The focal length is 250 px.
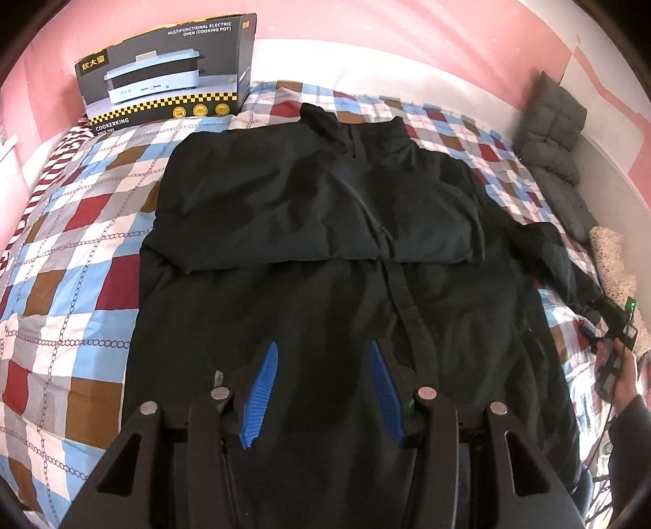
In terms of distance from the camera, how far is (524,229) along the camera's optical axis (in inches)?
11.85

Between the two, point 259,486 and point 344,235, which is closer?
point 259,486

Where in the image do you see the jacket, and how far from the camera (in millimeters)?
(325, 252), 221 millimeters

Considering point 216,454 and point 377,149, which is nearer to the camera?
point 216,454

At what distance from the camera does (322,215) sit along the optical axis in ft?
0.734

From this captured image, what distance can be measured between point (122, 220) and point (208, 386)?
265mm

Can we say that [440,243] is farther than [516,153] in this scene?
No

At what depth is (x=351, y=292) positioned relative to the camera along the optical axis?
220mm

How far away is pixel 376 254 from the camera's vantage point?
237 millimetres

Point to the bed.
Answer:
[73, 243]

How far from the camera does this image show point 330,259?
23.7 centimetres

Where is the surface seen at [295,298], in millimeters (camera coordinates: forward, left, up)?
(206, 21, -16)

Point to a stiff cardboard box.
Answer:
(167, 68)

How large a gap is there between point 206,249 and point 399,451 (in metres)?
0.226

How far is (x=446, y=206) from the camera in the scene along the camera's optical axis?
0.268 meters

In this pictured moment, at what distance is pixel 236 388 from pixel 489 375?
0.230 metres

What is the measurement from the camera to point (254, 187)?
224 millimetres

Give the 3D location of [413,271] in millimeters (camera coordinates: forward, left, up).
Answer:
(253, -99, 8)

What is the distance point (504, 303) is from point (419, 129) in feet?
1.783

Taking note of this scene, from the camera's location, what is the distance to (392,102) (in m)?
0.592
